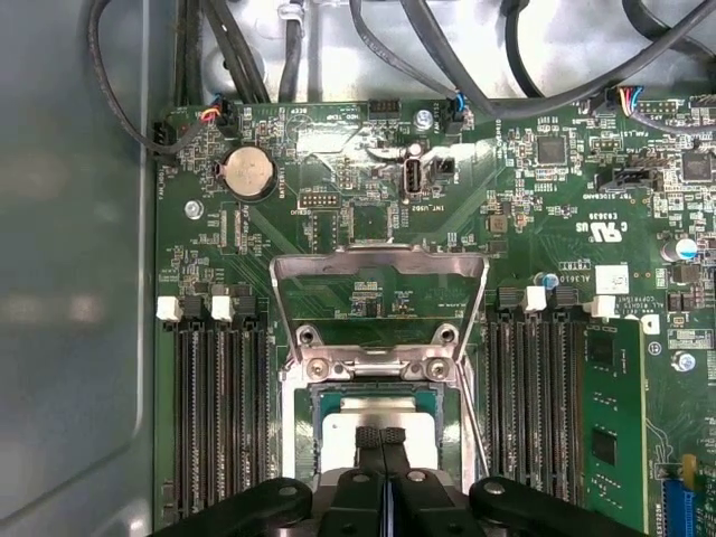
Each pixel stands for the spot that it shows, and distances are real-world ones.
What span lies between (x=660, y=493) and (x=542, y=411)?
57 mm

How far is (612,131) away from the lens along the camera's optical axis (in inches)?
7.05

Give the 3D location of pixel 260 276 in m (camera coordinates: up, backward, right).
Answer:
(-0.001, -0.180, -0.038)

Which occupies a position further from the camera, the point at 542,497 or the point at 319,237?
the point at 319,237

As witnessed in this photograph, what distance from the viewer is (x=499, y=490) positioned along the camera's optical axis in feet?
0.341

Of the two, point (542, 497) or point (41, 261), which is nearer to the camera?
point (542, 497)

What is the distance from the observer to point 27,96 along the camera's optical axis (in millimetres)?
117

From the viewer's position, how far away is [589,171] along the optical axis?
0.585ft

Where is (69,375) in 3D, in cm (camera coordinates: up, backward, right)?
(-3.1, -13.3, -8.7)

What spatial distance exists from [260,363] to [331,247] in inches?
2.10

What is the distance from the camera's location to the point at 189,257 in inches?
7.13

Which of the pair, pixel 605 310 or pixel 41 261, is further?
pixel 605 310

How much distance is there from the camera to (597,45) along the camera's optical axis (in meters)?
0.194

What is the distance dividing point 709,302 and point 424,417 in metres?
0.123

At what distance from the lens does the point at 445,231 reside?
179 millimetres

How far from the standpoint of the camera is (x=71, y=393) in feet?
0.439

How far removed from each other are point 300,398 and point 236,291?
0.163ft

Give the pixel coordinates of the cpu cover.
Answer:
(379, 257)
